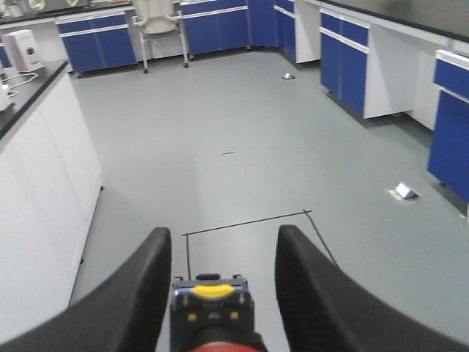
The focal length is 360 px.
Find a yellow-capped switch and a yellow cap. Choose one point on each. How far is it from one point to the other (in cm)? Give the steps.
Yellow-capped switch: at (193, 317), depth ≈ 14.4 cm
Yellow cap: at (209, 291), depth ≈ 15.3 cm
Offset across the image ≈ 0.9 cm
Depth offset = 15.3 - 14.4 = 0.9 cm
Total distance = √(offset across the image² + depth offset²) = √(0.9² + 0.9²) = 1.3 cm
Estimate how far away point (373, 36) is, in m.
2.125
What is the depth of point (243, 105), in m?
3.059
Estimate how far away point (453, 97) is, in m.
1.512
